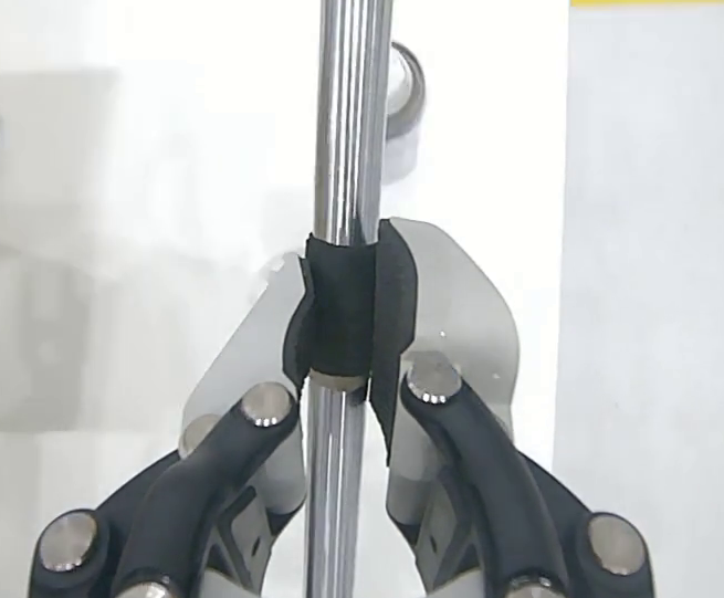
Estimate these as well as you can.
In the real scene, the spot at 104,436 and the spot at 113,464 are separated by 1.8 cm, point to point.
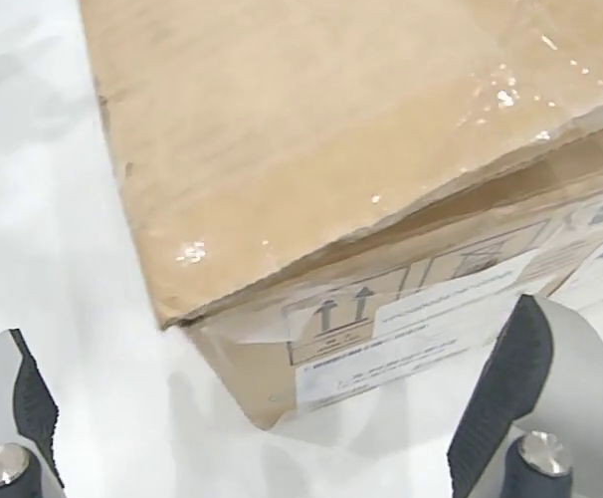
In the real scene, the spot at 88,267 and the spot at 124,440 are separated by 10.8 cm, point to point.
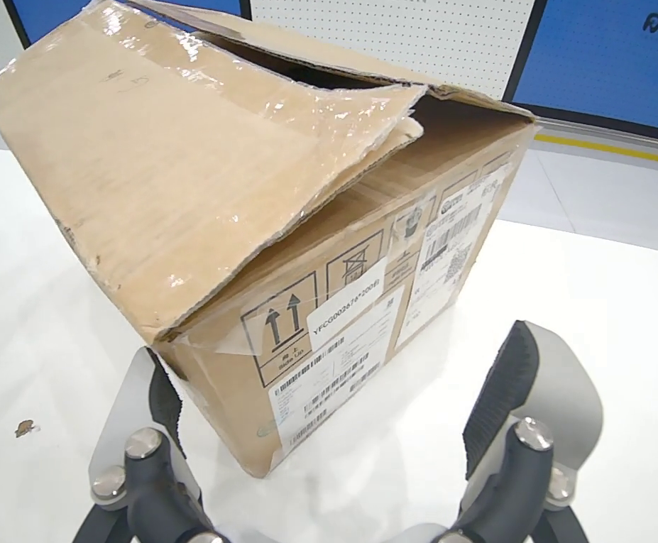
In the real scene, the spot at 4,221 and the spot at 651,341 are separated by 70.7 cm, point to point.
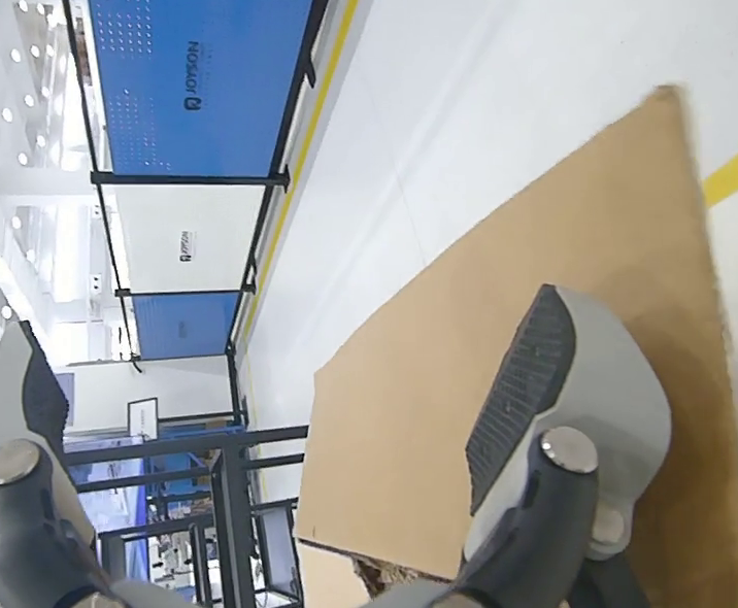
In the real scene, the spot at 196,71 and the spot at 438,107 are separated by 129.4 cm, point to point.
